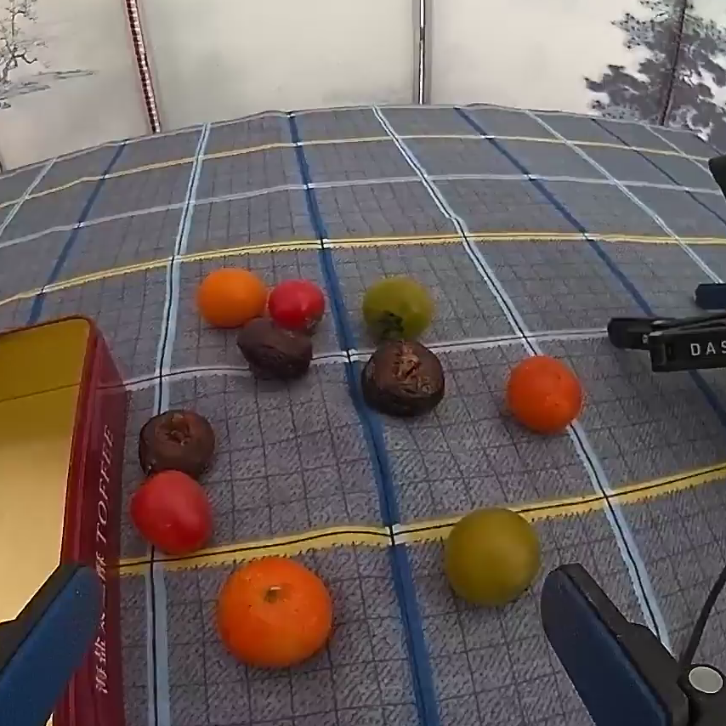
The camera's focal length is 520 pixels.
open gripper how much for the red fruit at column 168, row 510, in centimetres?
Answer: 3.4
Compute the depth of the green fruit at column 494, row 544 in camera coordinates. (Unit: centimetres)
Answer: 17.3
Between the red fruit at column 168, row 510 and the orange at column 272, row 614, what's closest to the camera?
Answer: orange
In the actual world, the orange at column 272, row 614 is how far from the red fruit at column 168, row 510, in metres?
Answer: 0.061
